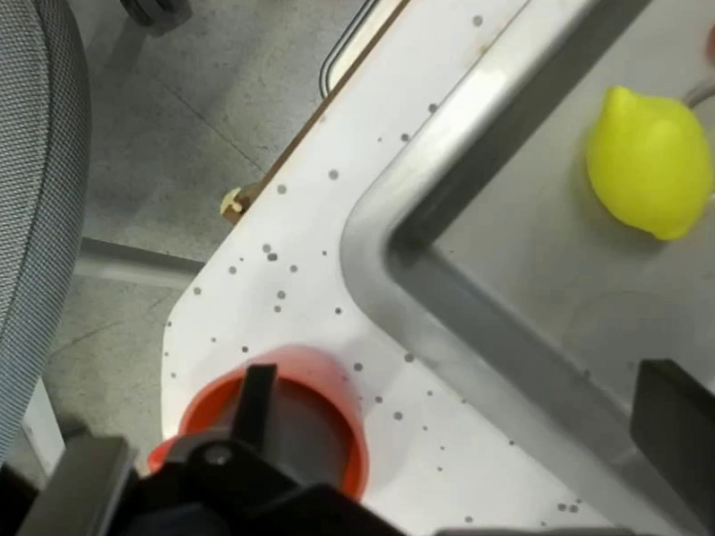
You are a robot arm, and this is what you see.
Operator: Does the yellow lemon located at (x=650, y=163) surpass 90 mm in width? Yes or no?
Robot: no
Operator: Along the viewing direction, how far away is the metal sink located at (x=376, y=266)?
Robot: about 214 mm
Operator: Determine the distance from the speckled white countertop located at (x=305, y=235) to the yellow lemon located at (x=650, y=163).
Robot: about 121 mm
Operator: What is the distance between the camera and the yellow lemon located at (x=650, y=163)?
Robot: about 225 mm
